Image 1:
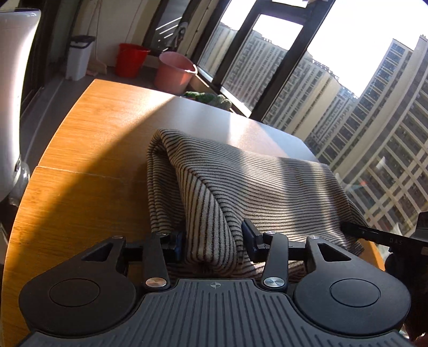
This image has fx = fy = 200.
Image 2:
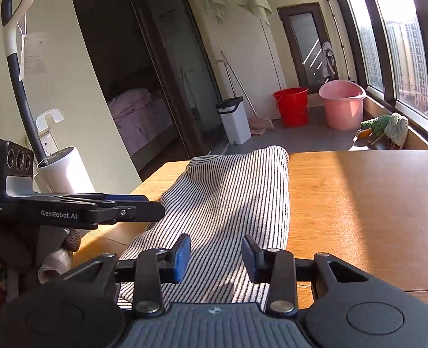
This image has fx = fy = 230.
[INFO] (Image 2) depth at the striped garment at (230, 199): 0.3 m.
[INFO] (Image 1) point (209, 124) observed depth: 0.4 m.
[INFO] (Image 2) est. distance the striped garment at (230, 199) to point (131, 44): 1.8 m.
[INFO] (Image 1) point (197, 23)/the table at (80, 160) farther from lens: Point (197, 23).
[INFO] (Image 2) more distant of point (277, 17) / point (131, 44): Point (277, 17).
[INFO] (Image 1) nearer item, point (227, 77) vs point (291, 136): Point (291, 136).
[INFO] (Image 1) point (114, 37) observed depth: 1.5 m.
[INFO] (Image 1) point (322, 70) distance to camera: 1.0 m.
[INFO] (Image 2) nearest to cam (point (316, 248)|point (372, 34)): Point (316, 248).
